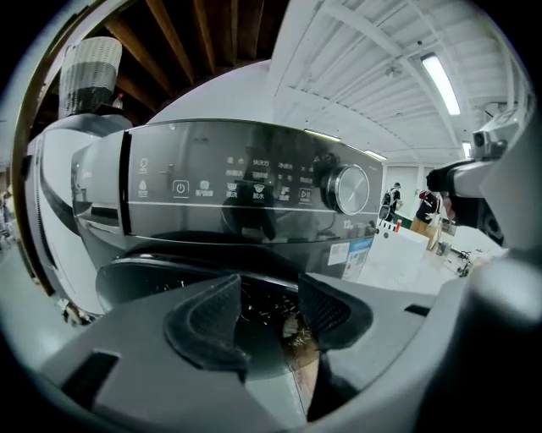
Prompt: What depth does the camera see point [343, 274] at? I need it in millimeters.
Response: ~190 mm.

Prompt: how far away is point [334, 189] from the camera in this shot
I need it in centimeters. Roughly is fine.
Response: ~14 cm.

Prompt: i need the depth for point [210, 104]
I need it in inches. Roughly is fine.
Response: ~45 in.

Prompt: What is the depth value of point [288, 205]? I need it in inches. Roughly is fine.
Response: ~6 in.

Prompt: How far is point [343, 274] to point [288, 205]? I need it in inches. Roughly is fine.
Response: ~6 in.

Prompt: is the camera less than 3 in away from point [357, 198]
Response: Nope.

